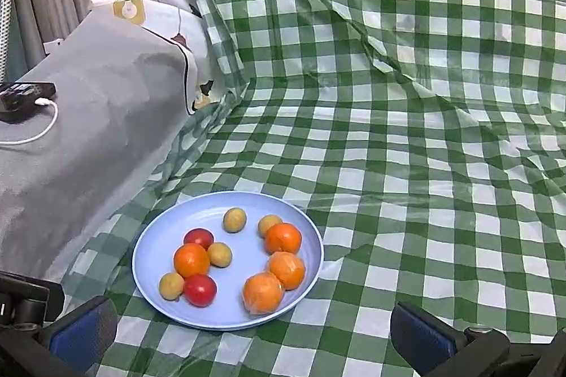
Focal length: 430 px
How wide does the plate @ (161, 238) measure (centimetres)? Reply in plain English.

The width of the plate @ (161, 238) is 19.5cm.

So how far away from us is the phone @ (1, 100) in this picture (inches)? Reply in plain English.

The phone @ (1, 100) is at a depth of 17.3in.

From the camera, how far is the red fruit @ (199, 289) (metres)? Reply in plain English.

From the lens, the red fruit @ (199, 289) is about 0.393m away.

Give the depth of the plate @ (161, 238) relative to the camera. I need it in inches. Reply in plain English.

Seen from the camera, the plate @ (161, 238) lies at a depth of 18.3in.

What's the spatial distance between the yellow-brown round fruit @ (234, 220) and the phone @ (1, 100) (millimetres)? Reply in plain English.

Straight-line distance, the yellow-brown round fruit @ (234, 220) to the phone @ (1, 100): 320mm.

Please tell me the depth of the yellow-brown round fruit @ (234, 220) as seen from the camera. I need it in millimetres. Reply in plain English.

Relative to the camera, the yellow-brown round fruit @ (234, 220) sits at a depth of 478mm.

